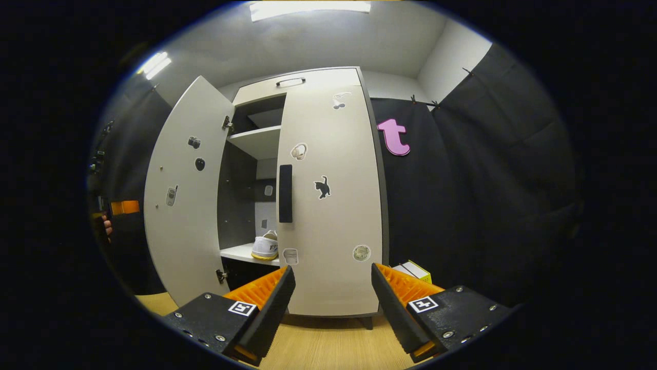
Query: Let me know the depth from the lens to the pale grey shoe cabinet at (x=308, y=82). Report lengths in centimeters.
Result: 48.7
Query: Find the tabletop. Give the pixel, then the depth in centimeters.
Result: no tabletop visible
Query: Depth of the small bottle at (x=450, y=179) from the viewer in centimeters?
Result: not found
